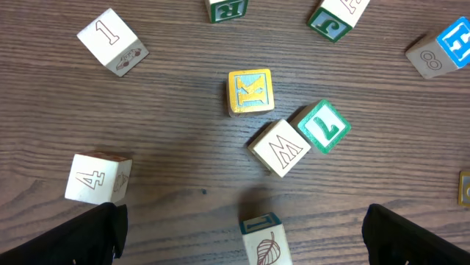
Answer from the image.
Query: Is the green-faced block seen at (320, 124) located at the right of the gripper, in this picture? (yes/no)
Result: Yes
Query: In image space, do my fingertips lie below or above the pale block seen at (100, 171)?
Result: In the photo, the fingertips are below the pale block seen at (100, 171).
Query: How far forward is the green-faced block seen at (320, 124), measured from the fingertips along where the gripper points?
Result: About 8.5 cm.
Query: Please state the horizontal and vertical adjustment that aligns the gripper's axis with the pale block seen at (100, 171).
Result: It's 9.0 cm to the left and 2.1 cm down.
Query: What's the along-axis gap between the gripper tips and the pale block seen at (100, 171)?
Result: The pale block seen at (100, 171): 6.0 cm.
